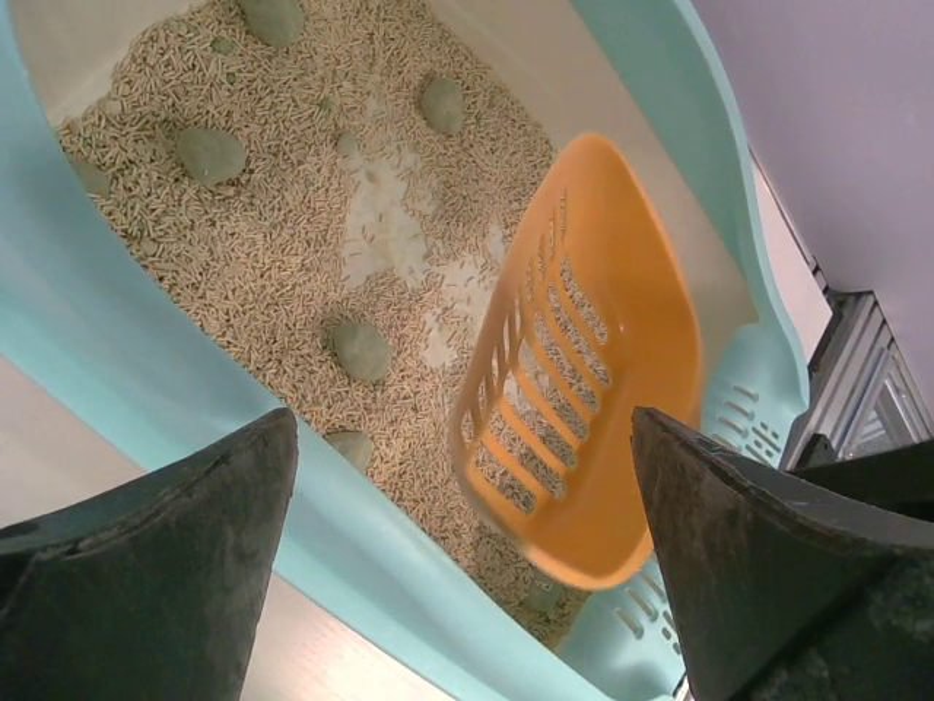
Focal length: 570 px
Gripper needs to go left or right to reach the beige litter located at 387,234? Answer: Should be left.
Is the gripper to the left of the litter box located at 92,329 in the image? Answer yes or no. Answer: no
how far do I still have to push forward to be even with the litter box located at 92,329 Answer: 1.8 centimeters from the fingertips.
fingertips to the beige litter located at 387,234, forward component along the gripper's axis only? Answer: Something like 19.9 centimeters.
